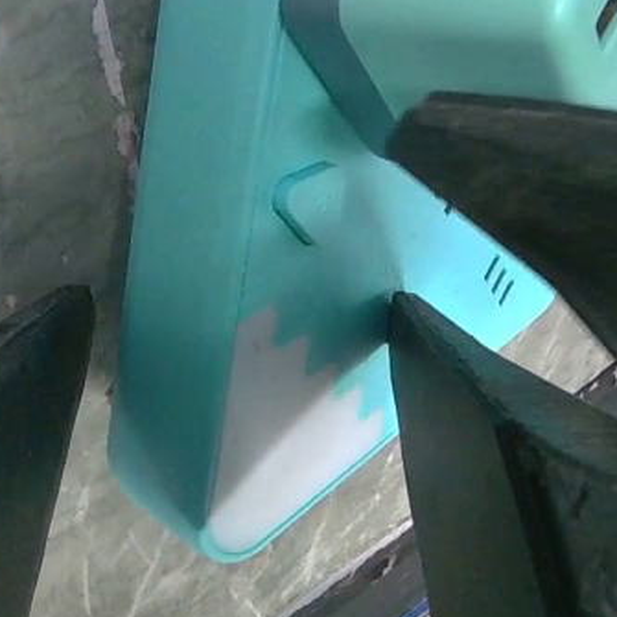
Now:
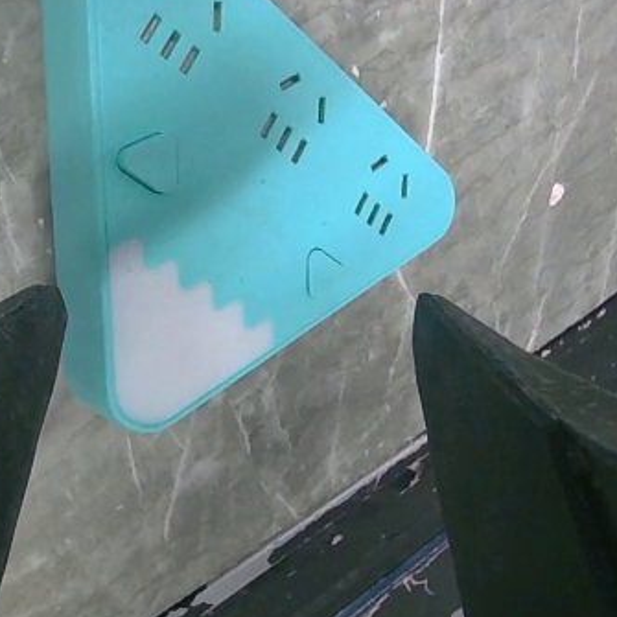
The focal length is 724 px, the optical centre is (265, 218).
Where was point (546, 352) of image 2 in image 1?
hidden
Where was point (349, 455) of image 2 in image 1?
[328, 550]
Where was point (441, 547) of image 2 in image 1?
out of view
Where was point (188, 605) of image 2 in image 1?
out of view
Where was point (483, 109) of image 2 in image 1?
hidden
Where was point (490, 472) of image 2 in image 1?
on the gripper
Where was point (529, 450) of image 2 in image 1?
on the gripper
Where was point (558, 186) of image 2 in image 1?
hidden
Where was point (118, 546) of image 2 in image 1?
out of view
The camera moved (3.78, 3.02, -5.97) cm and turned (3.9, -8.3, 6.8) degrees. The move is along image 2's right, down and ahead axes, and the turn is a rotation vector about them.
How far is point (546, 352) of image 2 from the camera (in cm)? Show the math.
Match in image 1: hidden, so can't triangulate
Estimated depth ≈ 34.2 cm
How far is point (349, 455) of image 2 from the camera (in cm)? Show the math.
Match in image 1: (328, 550)
Lens distortion: small
Without the rotation = (328, 550) rotated by (-3.9, 8.3, -6.8) degrees = (485, 605)
Shift in y = 605 - 455 = 150 px
Pixels from centre = 605 - 218 = 387 px
Depth = (focal length * move down - pixels from centre * move ahead) / shift = (724 * 3.02 - 387 * (-5.97)) / 150 = (2186.48 - (-2310.39)) / 150 = 4496.87 / 150 = 30.0 cm
